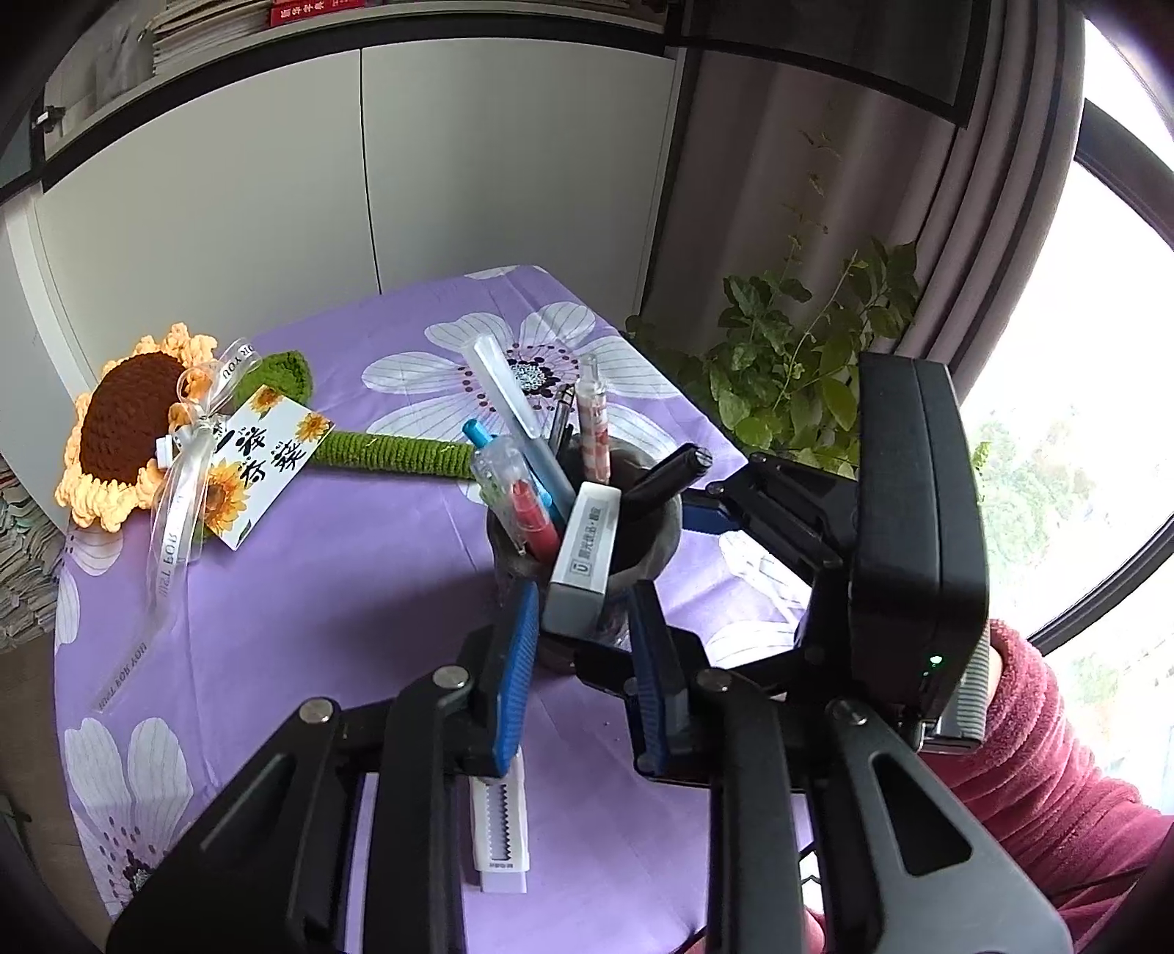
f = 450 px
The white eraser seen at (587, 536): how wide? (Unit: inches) 0.6 in
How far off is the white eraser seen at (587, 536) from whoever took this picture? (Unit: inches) 5.6 in
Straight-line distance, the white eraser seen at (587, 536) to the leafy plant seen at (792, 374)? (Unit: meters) 0.499 m
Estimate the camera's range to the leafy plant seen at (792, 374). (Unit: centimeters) 53.6 cm
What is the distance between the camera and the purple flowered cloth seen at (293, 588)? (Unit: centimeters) 21.8 cm
